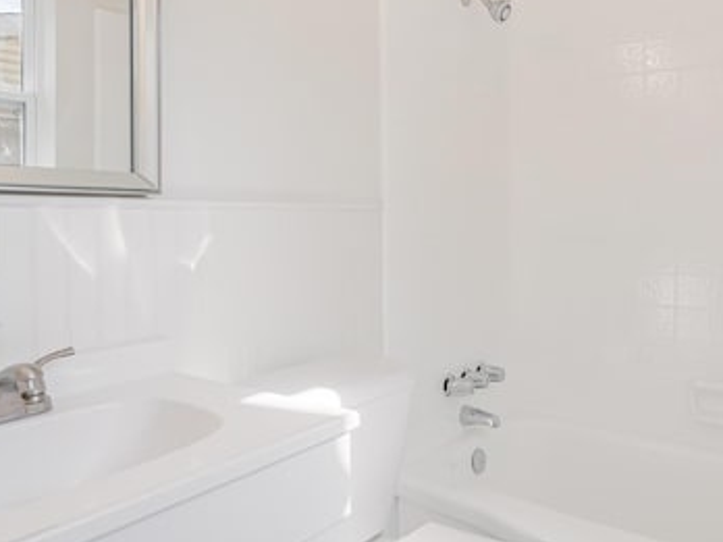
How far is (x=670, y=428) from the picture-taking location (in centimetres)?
212

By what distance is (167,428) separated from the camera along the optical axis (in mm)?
1127

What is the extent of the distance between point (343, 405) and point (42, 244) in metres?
0.61

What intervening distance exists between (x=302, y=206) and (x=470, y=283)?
865 millimetres

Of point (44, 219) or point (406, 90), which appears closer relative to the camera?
point (44, 219)

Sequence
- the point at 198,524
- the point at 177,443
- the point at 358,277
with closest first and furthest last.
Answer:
the point at 198,524 < the point at 177,443 < the point at 358,277

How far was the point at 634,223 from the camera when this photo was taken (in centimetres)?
217

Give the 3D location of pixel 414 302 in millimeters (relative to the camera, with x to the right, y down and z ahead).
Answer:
(170, 92, 1991)

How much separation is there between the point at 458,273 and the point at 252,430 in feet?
4.45

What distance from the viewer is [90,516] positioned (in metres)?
0.71

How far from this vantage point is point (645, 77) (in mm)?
2108

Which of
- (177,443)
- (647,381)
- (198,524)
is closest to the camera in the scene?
(198,524)

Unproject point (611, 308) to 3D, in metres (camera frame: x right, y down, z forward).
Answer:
(0.90, 0.13, 2.24)

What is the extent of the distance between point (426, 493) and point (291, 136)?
3.08 ft

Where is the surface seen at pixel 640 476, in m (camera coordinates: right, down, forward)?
(0.92, 0.67, 2.08)

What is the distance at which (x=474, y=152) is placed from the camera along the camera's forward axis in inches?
89.2

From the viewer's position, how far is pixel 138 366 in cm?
129

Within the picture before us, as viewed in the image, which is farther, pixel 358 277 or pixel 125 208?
pixel 358 277

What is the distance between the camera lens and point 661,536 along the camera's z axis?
6.58ft

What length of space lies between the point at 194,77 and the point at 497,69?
1371 millimetres

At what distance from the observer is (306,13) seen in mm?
1621

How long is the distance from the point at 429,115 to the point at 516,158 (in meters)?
0.58

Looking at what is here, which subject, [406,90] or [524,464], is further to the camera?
[524,464]
